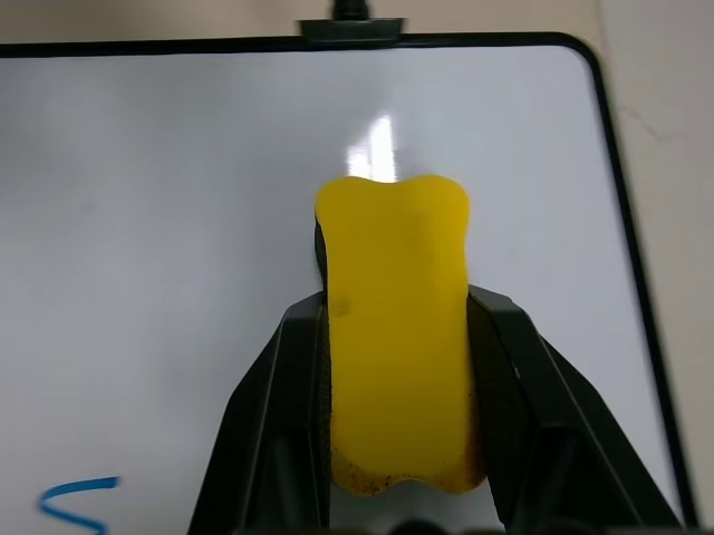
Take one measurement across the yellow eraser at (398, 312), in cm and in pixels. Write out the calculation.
True size ≈ 6.1 cm
Opposite edges: (391, 180), (407, 480)
Size in pixels = sqrt((407 - 391)^2 + (480 - 180)^2) = 300 px
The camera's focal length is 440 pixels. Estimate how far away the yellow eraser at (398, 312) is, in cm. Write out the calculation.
Distance from the camera = focal length * true size / size in pixels = 440 * 6.1 / 300 = 8.9 cm
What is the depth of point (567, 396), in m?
0.064
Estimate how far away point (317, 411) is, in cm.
6.3
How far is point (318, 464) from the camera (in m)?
0.063
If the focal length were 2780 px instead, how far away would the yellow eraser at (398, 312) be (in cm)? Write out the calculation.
Distance from the camera = focal length * true size / size in pixels = 2780 * 6.1 / 300 = 56.5 cm
